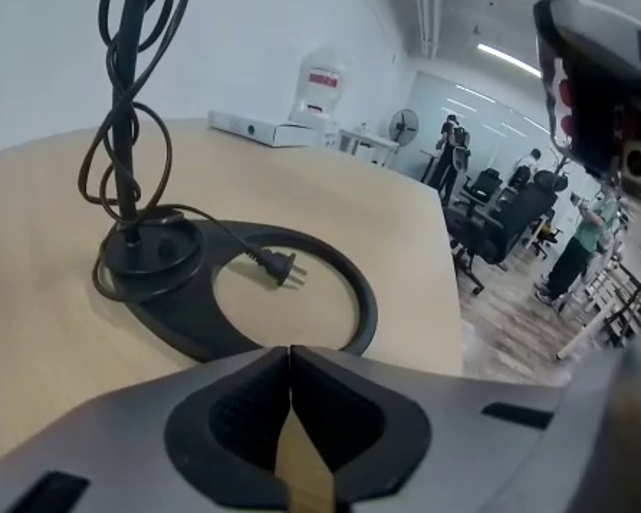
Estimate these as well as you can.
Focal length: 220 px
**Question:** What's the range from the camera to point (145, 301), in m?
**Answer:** Maybe 0.104 m.

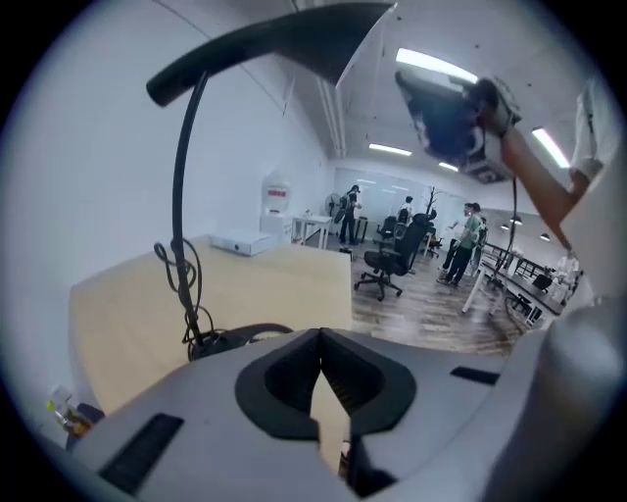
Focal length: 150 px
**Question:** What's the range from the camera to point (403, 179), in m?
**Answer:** Maybe 4.349 m.

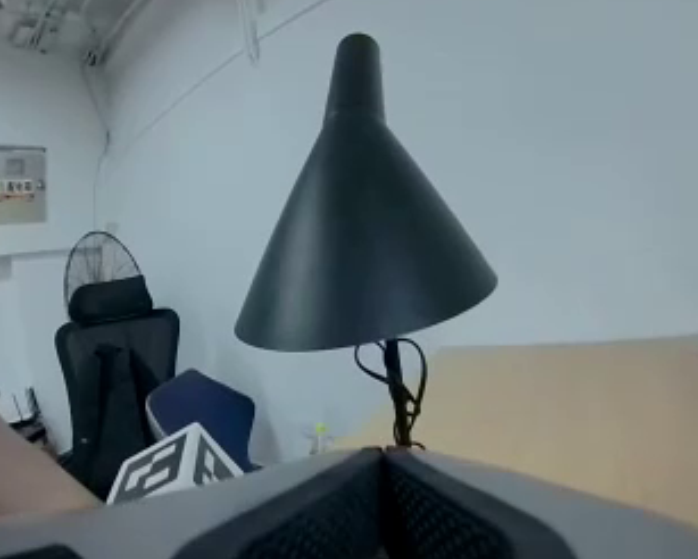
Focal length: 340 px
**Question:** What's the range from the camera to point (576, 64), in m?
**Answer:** Maybe 0.757 m.

